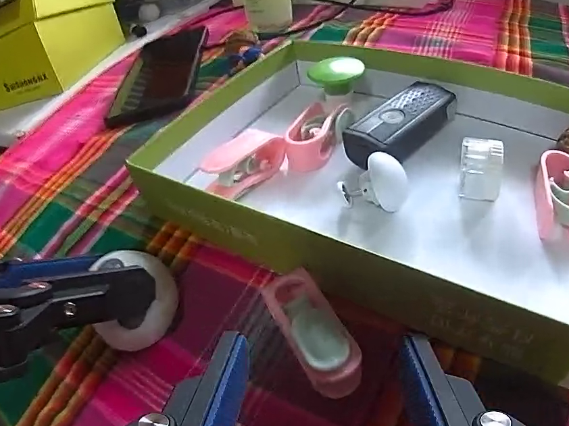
Pick the item nearer the photo's right edge: the pink clip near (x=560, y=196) or the toy?
a) the pink clip
b) the toy

a

Suppose the pink clip is to be moved into the toy's column of the photo. Is the needed shift toward the right?
a) no
b) yes

a

